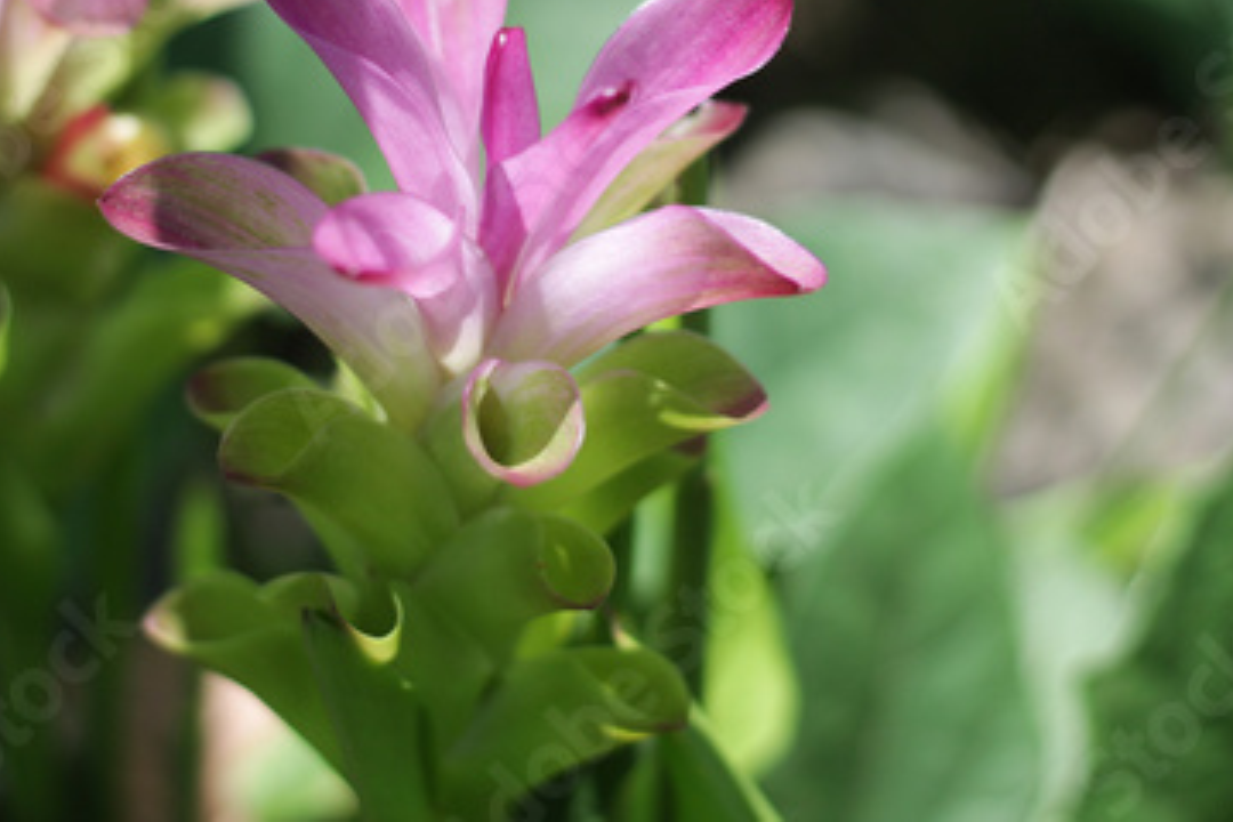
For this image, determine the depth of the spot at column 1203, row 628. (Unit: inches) 19.4 in
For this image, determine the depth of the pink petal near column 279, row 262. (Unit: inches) 15.0 in
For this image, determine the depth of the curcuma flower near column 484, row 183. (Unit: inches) 15.7 in
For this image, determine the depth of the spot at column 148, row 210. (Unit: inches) 14.9 in
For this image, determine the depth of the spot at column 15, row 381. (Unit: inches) 19.2 in
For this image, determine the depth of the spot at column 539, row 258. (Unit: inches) 15.5 in
